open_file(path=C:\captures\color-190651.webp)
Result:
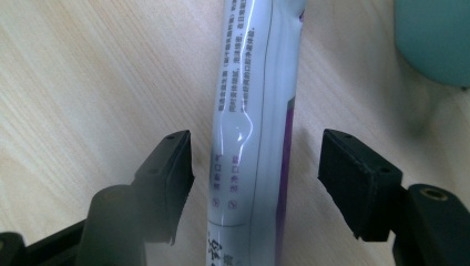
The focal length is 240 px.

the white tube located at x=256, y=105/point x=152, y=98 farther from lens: point x=152, y=98
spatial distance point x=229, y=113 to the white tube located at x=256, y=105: 1.0 cm
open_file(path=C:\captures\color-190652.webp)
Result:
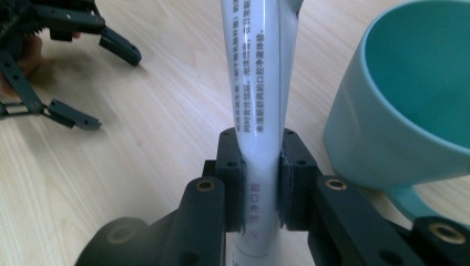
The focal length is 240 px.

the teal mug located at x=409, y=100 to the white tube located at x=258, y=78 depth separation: 9.9 cm
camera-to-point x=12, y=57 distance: 18.0 cm
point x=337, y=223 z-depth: 5.7 cm
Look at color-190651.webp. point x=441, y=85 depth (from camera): 11.8 cm
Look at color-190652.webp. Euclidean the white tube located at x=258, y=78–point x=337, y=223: 4.6 cm
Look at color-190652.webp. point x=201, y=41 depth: 25.8 cm
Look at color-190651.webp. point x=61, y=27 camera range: 11.3 cm
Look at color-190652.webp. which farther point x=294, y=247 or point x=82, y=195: point x=82, y=195
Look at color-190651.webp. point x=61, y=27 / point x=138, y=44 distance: 3.7 cm
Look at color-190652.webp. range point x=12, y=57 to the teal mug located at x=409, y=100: 29.7 cm
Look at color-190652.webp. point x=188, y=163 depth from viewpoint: 20.1 cm
